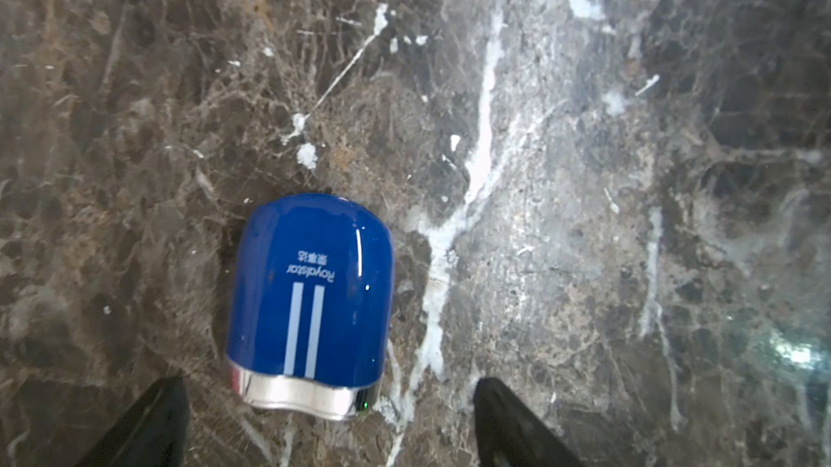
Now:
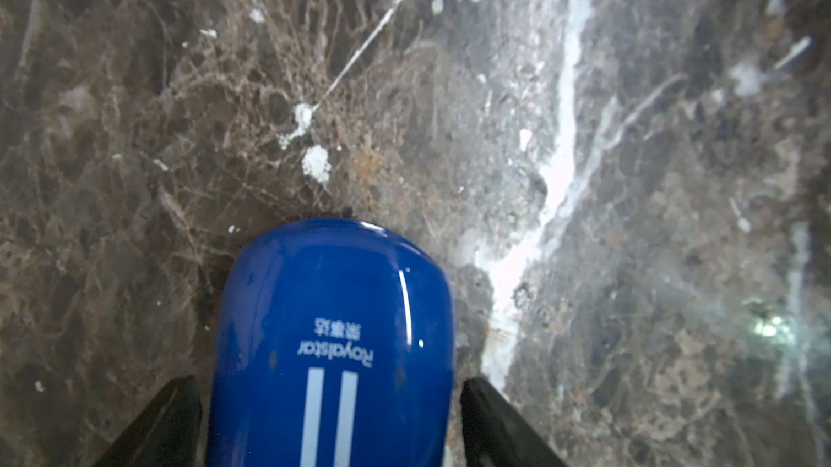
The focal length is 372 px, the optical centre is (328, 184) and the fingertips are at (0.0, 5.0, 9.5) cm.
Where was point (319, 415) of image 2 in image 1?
[299, 313]
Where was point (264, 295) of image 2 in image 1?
[266, 237]
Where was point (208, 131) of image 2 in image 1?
[232, 131]
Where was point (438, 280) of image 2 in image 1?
[384, 234]
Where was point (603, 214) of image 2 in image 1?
[511, 197]
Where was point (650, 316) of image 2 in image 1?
[546, 272]
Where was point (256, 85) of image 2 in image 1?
[266, 100]
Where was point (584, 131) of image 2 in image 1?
[497, 138]
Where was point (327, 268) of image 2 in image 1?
[308, 220]
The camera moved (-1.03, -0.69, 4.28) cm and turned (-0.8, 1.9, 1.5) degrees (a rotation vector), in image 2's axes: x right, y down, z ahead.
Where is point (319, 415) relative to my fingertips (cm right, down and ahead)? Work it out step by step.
Same point in image 1: (299, 313)
Lens distortion: small
Corrected for the turn = (299, 313) rotated by (0.8, -1.9, -1.5) degrees = (290, 308)
Disparity in y = 308 − 415 = -107 px
Pixels from centre = 308 − 184 = 124 px
Depth = (focal length × move down − pixels from centre × move ahead) / disparity = (372 × (-0.69) − 124 × 4.28) / (-107) = (-256.68 − 530.72) / (-107) = -787.4 / (-107) = 7.4 cm
Right of the camera ≈ -0.2 cm
Down from the camera ≈ 4.3 cm
From the fingertips = (right, down, depth) − fingertips = (-0.2, 4.3, 7.4) − (0.0, 5.0, 9.5) = (-0.2, -0.7, -2.1) cm
If I closed now, would that point be between the fingertips? maybe
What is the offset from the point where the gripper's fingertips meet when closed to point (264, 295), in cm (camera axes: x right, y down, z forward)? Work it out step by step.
Same point in image 1: (266, 237)
Lens distortion: small
Corrected for the turn = (266, 237) rotated by (0.8, -1.9, -1.5) degrees = (255, 234)
Disparity in y = 234 − 295 = -61 px
Pixels from centre = 234 − 184 = 50 px
Depth = (focal length × move down − pixels from centre × move ahead) / disparity = (372 × (-0.69) − 50 × 4.28) / (-61) = (-256.68 − 214) / (-61) = -470.68 / (-61) = 7.7 cm
Right of the camera = (x − centre x) × depth / focal length = (264 − 328) × 7.7 / 372 = -1.3 cm
Down from the camera = (y − centre y) × depth / focal length = (295 − 184) × 7.7 / 372 = 2.3 cm
From the fingertips = (right, down, depth) − fingertips = (-1.3, 2.3, 7.7) − (0.0, 5.0, 9.5) = (-1.3, -2.7, -1.8) cm
If I closed now, would that point be between the fingertips? no
